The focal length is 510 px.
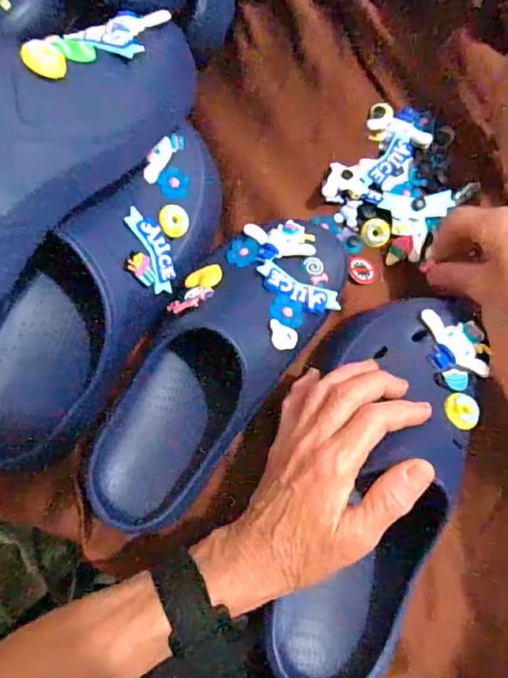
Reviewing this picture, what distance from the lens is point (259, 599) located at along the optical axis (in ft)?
0.938

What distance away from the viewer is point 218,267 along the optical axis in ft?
1.245

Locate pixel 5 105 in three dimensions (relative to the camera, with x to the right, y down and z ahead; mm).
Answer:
(-134, -125, 272)

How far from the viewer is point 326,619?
0.341 meters

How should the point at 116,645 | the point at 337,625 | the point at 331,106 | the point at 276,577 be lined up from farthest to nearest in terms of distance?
1. the point at 331,106
2. the point at 337,625
3. the point at 276,577
4. the point at 116,645

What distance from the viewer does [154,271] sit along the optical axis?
36.8 centimetres

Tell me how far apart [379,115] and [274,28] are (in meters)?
0.138

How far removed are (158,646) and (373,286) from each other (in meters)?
0.300

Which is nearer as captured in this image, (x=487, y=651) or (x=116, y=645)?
(x=116, y=645)

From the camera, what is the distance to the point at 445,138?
460 mm

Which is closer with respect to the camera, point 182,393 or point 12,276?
point 12,276

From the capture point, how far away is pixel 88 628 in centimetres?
27.1

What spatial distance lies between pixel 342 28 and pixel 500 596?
20.24 inches

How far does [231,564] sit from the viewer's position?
29.1cm

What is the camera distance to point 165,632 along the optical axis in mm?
269

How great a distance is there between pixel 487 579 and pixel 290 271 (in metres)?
0.268

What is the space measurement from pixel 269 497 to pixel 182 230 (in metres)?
0.205

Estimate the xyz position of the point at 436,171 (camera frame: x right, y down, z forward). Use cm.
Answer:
(16.0, -14.7, 45.2)

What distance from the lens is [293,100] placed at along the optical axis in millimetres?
483

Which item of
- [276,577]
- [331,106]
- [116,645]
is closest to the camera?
[116,645]

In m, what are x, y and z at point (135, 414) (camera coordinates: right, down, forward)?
(-0.087, 0.055, 0.370)

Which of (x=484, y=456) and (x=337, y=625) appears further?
(x=484, y=456)

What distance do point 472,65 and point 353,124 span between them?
124mm
